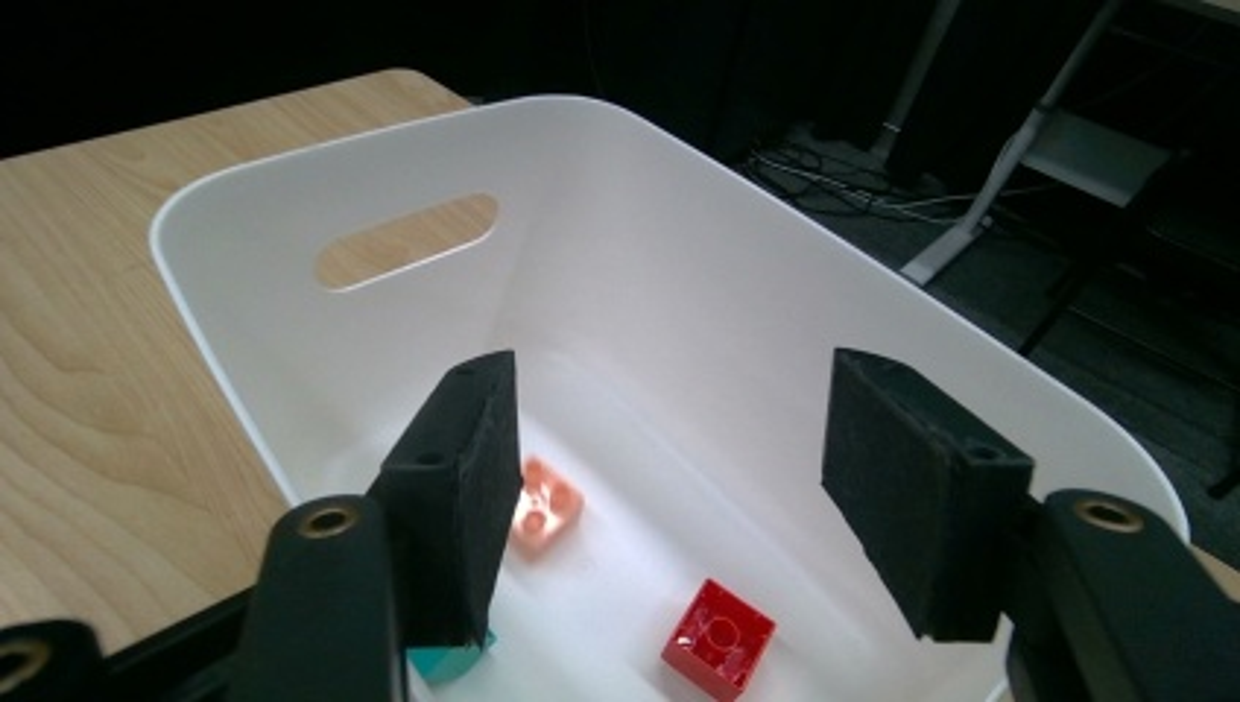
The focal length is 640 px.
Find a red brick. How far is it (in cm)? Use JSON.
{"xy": [717, 639], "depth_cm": 24.4}
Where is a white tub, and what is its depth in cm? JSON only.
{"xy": [615, 276], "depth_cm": 30.3}
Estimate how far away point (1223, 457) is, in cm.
131.1
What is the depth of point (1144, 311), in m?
1.633
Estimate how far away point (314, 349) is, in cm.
25.1
